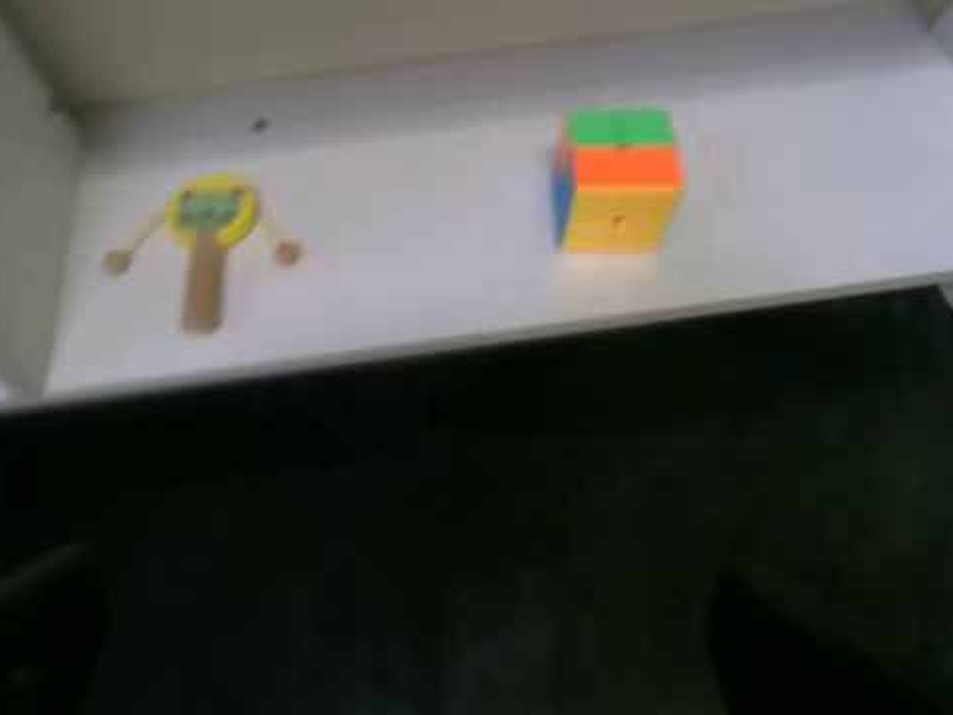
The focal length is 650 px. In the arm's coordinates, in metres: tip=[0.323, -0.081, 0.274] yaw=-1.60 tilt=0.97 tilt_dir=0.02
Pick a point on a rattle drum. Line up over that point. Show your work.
Rattle drum: at (207, 251)
Where the gripper would land: (448, 655)
Error right in the image ≈ -0.128 m
Error up in the image ≈ 0.189 m
Image right, in the arm's axes = (cos(yaw), sin(yaw)) = (cos(-1.60), sin(-1.60)) = (-0.029, -1.000)
Image up, in the arm's axes = (-sin(yaw), cos(yaw)) = (1.000, -0.029)
Move = error right * image right + error up * image up = -0.128 * (-0.029, -1.000) + 0.189 * (1.000, -0.029) = (0.193, 0.123) m
Goal = tip + move = (0.323, -0.081) + (0.193, 0.123) = (0.516, 0.042) m
Length of the move = sqrt(0.193^2 + 0.123^2) = 0.229 m
Lined up before the move (within 0.02 m)? 0.229 >= 0.02, so no
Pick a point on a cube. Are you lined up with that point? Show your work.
Cube: at (618, 179)
Where the gripper would land: (448, 655)
Error right in the image ≈ 0.080 m
Error up in the image ≈ 0.197 m
Image right, in the arm's axes = (cos(yaw), sin(yaw)) = (cos(-1.60), sin(-1.60)) = (-0.029, -1.000)
Image up, in the arm's axes = (-sin(yaw), cos(yaw)) = (1.000, -0.029)
Move = error right * image right + error up * image up = 0.080 * (-0.029, -1.000) + 0.197 * (1.000, -0.029) = (0.195, -0.086) m
Goal = tip + move = (0.323, -0.081) + (0.195, -0.086) = (0.518, -0.167) m
Length of the move = sqrt(0.195^2 + (-0.086)^2) = 0.213 m
Lined up (within 0.02 m)? 0.213 >= 0.02, so no
